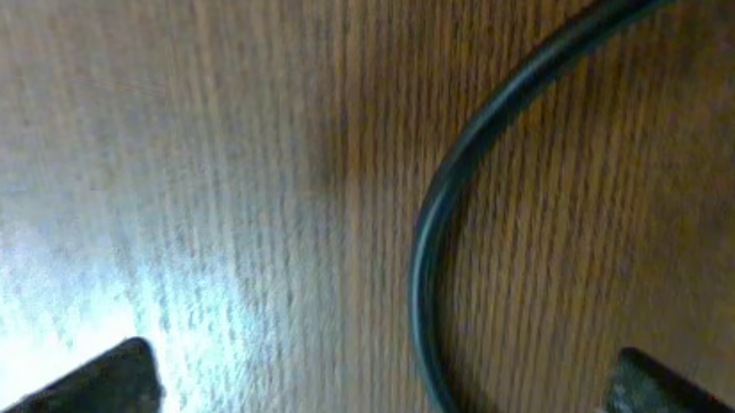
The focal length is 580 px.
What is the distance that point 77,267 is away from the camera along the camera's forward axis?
0.457ft

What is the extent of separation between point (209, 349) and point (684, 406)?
10.3 cm

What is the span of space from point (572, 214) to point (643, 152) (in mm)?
17

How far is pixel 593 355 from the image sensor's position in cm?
11.9

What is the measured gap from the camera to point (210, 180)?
0.400 ft

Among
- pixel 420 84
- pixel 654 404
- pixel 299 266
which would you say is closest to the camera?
pixel 654 404

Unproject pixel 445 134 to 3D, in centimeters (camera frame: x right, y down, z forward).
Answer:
(1.5, -1.4, 10.7)

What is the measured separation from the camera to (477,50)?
0.326 ft

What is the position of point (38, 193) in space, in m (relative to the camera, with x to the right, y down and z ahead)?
(-0.074, -0.003, 0.133)

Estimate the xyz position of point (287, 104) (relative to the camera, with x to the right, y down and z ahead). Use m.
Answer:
(-0.015, -0.020, 0.112)

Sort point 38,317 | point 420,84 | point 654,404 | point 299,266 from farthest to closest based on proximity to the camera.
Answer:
1. point 38,317
2. point 299,266
3. point 420,84
4. point 654,404

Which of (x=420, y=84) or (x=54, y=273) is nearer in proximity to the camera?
(x=420, y=84)

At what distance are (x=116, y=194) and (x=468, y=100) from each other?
79mm

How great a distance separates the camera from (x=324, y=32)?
0.104 m

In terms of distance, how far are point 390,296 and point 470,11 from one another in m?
0.061

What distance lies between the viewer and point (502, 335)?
0.400 ft

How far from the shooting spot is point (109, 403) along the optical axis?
0.263 ft

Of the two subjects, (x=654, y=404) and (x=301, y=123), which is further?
(x=301, y=123)

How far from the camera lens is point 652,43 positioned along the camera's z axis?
0.093 metres

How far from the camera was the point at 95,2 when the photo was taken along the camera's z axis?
0.111 m

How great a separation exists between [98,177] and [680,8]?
0.119 metres

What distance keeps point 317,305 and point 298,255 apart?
0.041 feet

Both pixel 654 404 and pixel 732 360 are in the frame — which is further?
pixel 732 360
